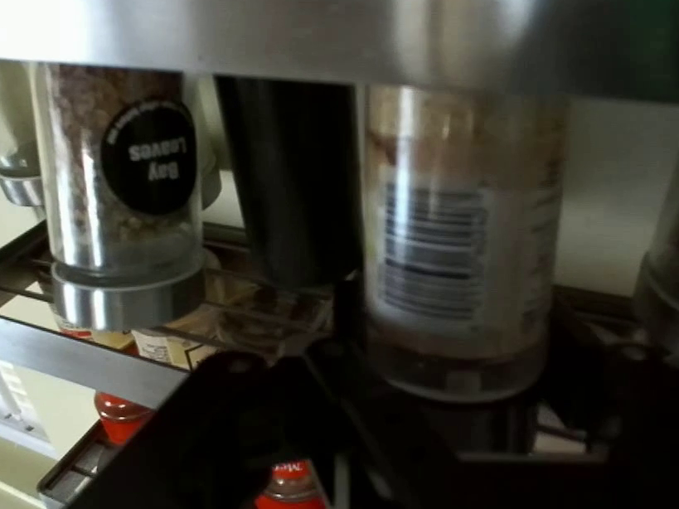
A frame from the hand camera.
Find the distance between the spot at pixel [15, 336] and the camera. 8.9 in.
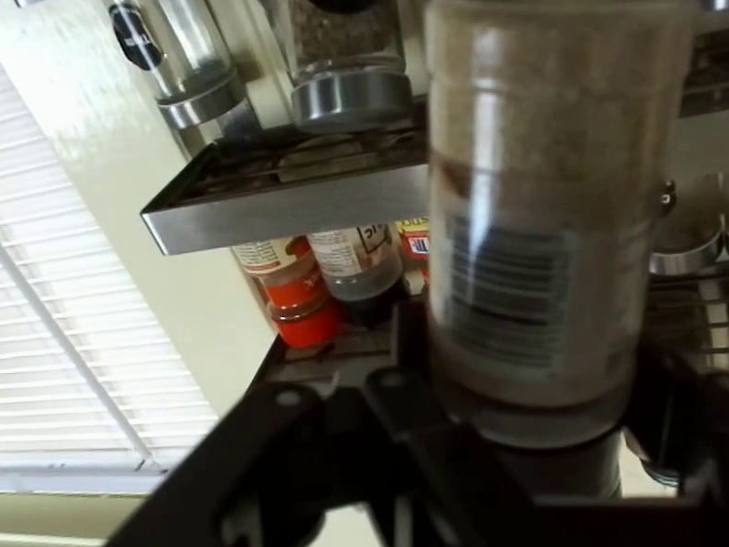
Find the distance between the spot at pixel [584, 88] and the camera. 4.0 in.
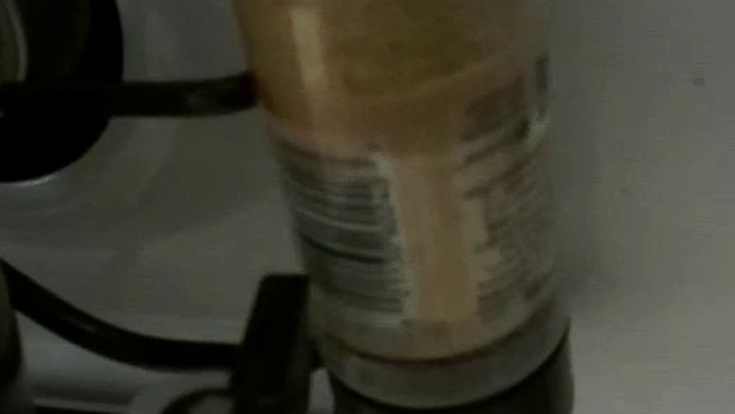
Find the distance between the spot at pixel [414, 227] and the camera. 6.1 in.
